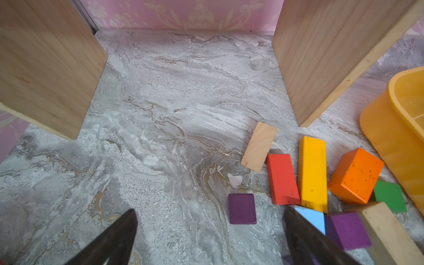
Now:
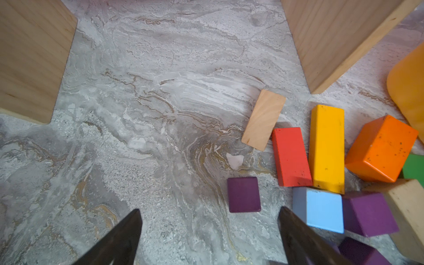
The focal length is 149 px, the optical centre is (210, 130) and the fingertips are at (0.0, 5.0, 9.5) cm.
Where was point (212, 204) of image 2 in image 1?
[214, 218]
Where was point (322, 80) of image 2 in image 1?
[306, 116]
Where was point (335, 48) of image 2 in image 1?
[314, 94]
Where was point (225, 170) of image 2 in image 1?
[226, 188]
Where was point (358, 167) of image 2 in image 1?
[339, 190]
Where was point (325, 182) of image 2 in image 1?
[311, 202]
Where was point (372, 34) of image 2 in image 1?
[336, 88]
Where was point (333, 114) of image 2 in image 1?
[317, 145]
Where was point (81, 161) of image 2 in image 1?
[101, 174]
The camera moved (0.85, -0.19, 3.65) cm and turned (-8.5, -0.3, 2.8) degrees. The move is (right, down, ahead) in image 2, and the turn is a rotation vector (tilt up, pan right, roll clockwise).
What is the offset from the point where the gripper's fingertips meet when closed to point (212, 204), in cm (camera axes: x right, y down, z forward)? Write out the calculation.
Same point in image 1: (214, 218)
Lens distortion: small
Corrected for the turn = (214, 218) rotated by (8.5, 0.3, -2.8) degrees = (218, 190)
Disparity in y = 190 - 204 = -14 px
Pixels from centre = 190 - 130 = 60 px
Depth = (focal length * move down - pixels from centre * move ahead) / disparity = (149 * (-0.19) - 60 * 3.65) / (-14) = (-28.31 - 219) / (-14) = -247.31 / (-14) = 17.7 cm
Right of the camera: about 0.2 cm
Down from the camera: about 8.3 cm
Offset = (right, down, depth) - fingertips = (0.2, 8.3, 17.7) - (0.0, 5.0, 9.5) = (0.2, 3.3, 8.2) cm
If I closed now, would that point be between the fingertips? no
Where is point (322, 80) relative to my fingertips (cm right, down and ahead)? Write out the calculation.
Same point in image 1: (306, 116)
Lens distortion: small
Corrected for the turn = (306, 116) rotated by (8.5, 0.3, -2.8) degrees = (308, 88)
Disparity in x = 308 - 322 = -14 px
Pixels from centre = 308 - 210 = 98 px
Depth = (focal length * move right - pixels from centre * move ahead) / disparity = (149 * 0.85 - 98 * 3.65) / (-14) = (126.65 - 357.7) / (-14) = -231.05 / (-14) = 16.5 cm
Right of the camera: about 12.4 cm
Down from the camera: about -5.2 cm
Offset = (right, down, depth) - fingertips = (12.4, -5.2, 16.5) - (0.0, 5.0, 9.5) = (12.4, -10.2, 7.0) cm
If I closed now, would that point be between the fingertips? no
